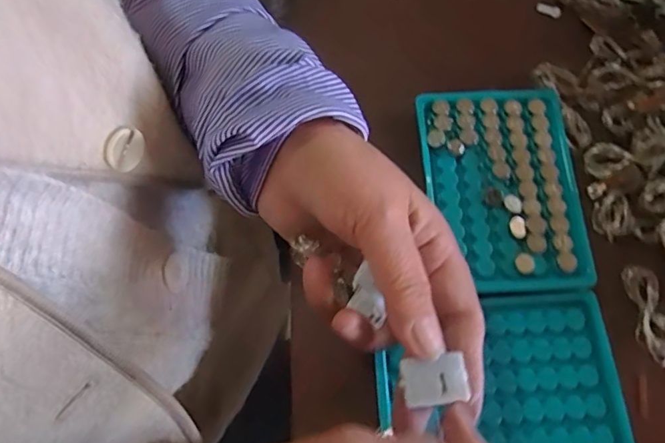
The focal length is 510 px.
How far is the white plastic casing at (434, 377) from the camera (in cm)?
21.5
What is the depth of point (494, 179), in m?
0.320
